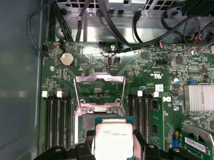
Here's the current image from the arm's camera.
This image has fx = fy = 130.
### Distance from camera to the spot at pixel (142, 46): does it exceed 30 centimeters?
no

### Give me the direct distance from the spot at pixel (44, 39) to the ribbed heat sink near (199, 98).
Straight line: 26.1 centimeters.

### What's the camera depth reading for the cpu cover near (108, 78)?
About 20.8 centimeters from the camera.

### camera to the spot at pixel (58, 90) distance pls
Its depth is about 20.3 centimeters.

### What's the z-distance of the ribbed heat sink near (199, 98) from the camera?
20.0 centimeters, roughly.

### If you stretched a string from the spot at pixel (57, 135) straight to the spot at pixel (69, 135), how long would it be?
I'd say 1.7 centimeters.

